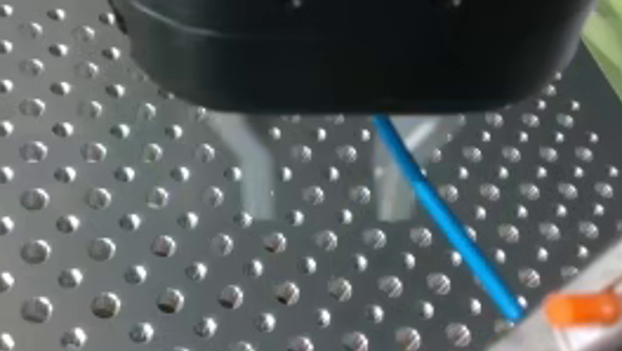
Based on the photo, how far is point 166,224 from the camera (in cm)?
24.4

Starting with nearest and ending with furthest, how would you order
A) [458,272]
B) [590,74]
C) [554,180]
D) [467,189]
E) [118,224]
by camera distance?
[118,224]
[458,272]
[467,189]
[554,180]
[590,74]

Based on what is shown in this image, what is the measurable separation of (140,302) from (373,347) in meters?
0.08

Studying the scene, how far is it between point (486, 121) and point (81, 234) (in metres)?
0.19

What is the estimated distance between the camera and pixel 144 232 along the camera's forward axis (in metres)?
0.24

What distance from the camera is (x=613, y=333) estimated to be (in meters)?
0.07

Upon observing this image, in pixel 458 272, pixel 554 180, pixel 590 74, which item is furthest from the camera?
pixel 590 74

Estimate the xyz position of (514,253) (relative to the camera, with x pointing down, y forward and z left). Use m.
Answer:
(0.031, 0.286, -0.080)

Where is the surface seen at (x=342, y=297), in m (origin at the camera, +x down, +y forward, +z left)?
(0.043, 0.251, -0.011)

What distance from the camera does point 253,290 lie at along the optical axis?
23.9 centimetres

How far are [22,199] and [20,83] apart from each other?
0.05 meters

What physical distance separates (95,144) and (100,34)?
5.7cm

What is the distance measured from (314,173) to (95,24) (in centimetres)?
10.9

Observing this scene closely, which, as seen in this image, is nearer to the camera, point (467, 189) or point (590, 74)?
point (467, 189)

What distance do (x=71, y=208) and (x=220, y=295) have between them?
0.06 metres

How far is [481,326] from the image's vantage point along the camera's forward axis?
0.857 feet

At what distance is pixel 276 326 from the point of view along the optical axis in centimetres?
23.5

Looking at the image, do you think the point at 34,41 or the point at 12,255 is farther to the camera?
the point at 34,41

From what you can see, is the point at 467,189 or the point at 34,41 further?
the point at 467,189

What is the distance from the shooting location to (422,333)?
251 millimetres

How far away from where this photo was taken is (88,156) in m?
0.25

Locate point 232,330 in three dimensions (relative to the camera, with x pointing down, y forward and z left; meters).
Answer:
(0.050, 0.229, 0.025)

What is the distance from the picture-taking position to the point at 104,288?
22.3 cm
